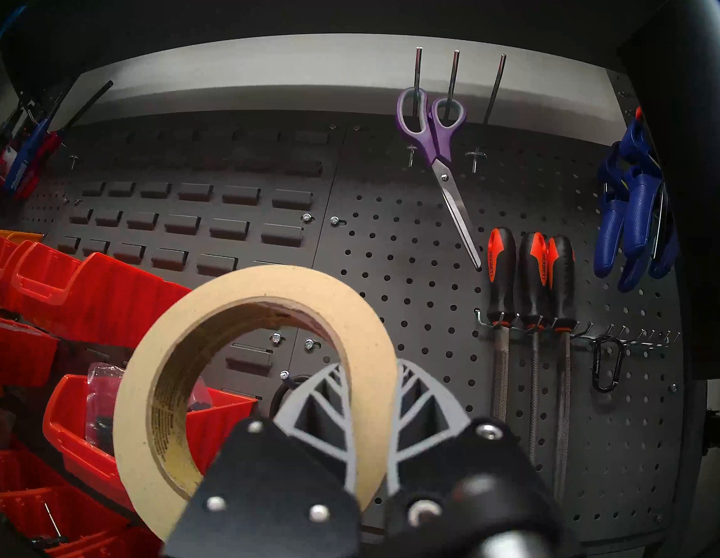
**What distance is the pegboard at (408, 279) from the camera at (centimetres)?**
34.4 cm

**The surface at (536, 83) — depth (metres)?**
0.564 m

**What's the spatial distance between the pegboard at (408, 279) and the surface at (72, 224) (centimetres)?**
53.8 cm

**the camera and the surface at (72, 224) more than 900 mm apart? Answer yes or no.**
no

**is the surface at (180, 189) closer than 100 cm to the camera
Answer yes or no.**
yes

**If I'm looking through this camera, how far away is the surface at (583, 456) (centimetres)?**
26.0 cm

